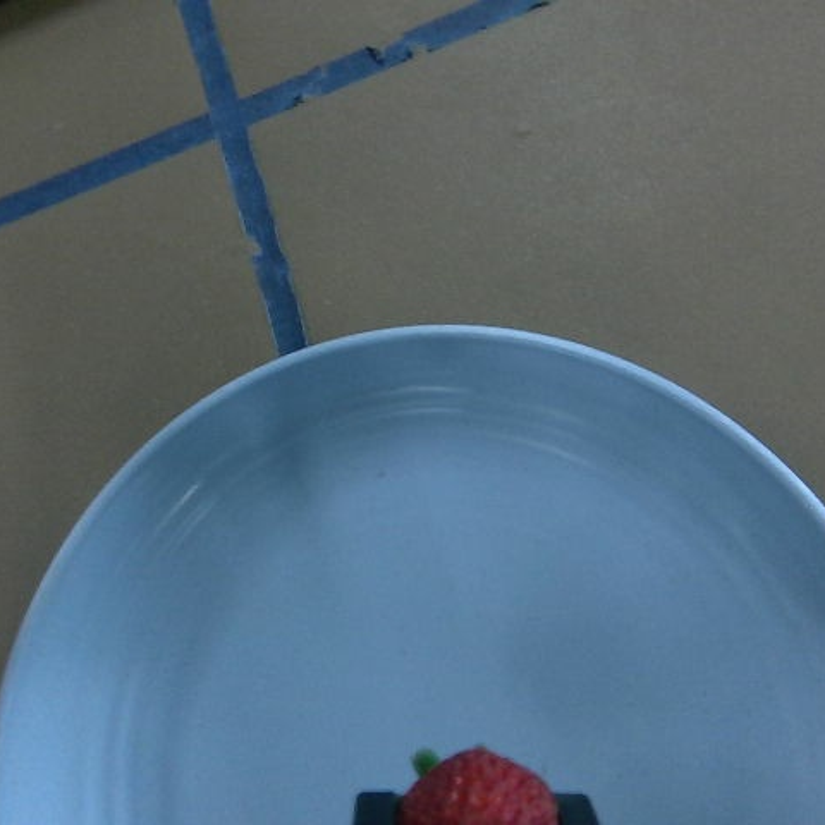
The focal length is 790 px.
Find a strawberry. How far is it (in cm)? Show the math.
Location: (470, 789)
Edge pixels: (413, 786), (547, 786)
Size in the image = 547 - 413 = 134 px
Real size: about 2.3 cm
Distance from the camera = focal length * real size / size in the image = 790 * 2.3 / 134 = 13.6 cm
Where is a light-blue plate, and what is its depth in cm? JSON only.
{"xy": [447, 540], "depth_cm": 19.8}
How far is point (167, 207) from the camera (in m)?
0.240
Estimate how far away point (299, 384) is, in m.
0.193
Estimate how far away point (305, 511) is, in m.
0.205
